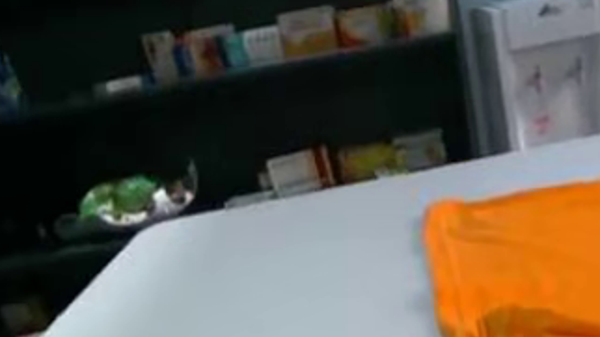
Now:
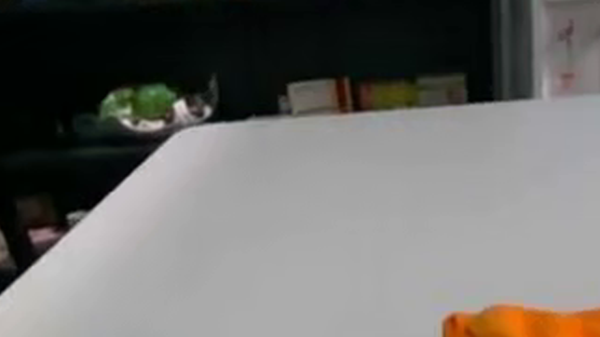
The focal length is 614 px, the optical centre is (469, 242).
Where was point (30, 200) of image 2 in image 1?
[18, 306]
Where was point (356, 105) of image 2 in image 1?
[336, 172]
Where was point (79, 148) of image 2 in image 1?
[62, 248]
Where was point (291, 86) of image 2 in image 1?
[270, 162]
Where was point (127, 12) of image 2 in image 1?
[98, 109]
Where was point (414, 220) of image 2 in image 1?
[391, 299]
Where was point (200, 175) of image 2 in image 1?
[168, 274]
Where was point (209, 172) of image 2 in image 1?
[178, 269]
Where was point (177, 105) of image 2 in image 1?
[158, 194]
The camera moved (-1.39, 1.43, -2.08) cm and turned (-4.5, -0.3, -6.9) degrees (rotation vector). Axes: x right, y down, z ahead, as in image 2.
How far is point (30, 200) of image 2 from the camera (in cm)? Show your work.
Same point in image 1: (18, 306)
Lens distortion: too large to triangulate
Depth by eye ≈ 194.6 cm
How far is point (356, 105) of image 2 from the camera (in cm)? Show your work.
Same point in image 1: (336, 172)
Lens distortion: small
With the camera's turn undone = (336, 172) rotated by (4.5, 0.3, 6.9) degrees = (350, 107)
Shift in x = 350 - 356 = -6 px, too small to triangulate
Depth by eye ≈ 188.1 cm
